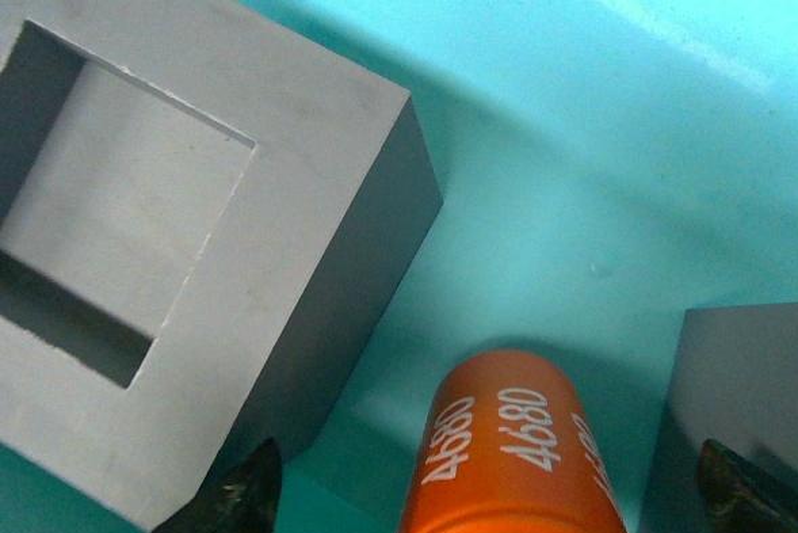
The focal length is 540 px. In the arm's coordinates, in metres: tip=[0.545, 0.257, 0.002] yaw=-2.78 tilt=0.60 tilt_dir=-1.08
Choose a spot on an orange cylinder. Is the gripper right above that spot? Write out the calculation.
Orange cylinder: at (522, 521)
Spot straight below the gripper: (476, 453)
Gap right in the image ≈ 0.006 m
Gap up in the image ≈ -0.007 m
Image right, in the arm's axes = (cos(yaw), sin(yaw)) = (cos(-2.78), sin(-2.78)) = (-0.935, -0.354)
Image up, in the arm's axes = (-sin(yaw), cos(yaw)) = (0.354, -0.935)
Move = gap right · image right + gap up · image up = 0.006 · (-0.935, -0.354) + (-0.007) · (0.354, -0.935) = (-0.008, 0.004) m
New position = tip + move = (0.545, 0.257) + (-0.008, 0.004) = (0.537, 0.261) m
Distance to move = √((-0.008)² + 0.004²) = 0.009 m
Lined up (within 0.02 m)? 0.009 < 0.02, so yes
